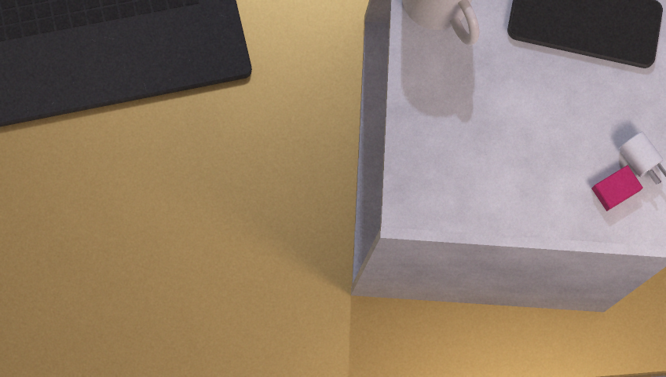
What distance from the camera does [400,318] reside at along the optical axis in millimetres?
1926

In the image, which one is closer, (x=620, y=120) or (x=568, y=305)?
(x=620, y=120)

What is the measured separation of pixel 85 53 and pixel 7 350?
354 millimetres

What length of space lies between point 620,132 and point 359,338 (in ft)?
1.350

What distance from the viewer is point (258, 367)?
6.229 feet

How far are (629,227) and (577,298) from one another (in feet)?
0.753

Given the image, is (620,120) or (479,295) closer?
(620,120)

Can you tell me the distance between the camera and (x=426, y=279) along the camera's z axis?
1.819 meters

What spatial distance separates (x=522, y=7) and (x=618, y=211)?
227 millimetres

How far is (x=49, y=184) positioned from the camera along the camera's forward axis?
193.0cm

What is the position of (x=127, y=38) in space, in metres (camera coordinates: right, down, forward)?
(-0.239, -0.175, 1.969)

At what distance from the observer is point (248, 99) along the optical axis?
6.481 ft

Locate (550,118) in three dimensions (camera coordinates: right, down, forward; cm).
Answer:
(21.7, -7.0, 168.5)

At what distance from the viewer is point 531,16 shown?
170.1 cm

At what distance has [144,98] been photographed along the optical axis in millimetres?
1965

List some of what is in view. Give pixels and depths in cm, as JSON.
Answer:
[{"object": "block", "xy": [616, 188], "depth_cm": 165.7}, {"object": "charger", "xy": [642, 156], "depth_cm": 165.6}]

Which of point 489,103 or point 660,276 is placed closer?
point 489,103

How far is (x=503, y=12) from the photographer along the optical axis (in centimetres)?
170.9
